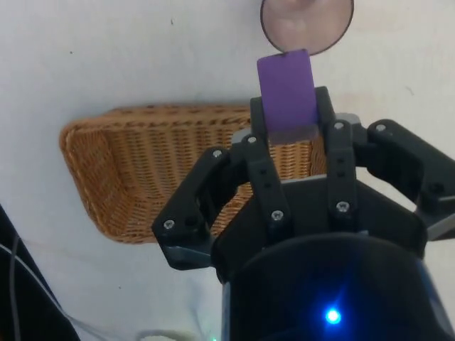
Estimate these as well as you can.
Input: What's the camera depth reading for the purple block at column 286, row 90 in inches? Roughly is fine. Don't use digits.
Output: eight inches
Input: Judging by the image, how wide do you think the purple block at column 286, row 90 is in inches? Roughly is fine. Don't use digits.
Output: one inch
Input: What depth does the camera see the wicker basket at column 141, row 170 at in inches? Roughly is fine. Don't use digits.
Output: twenty-one inches
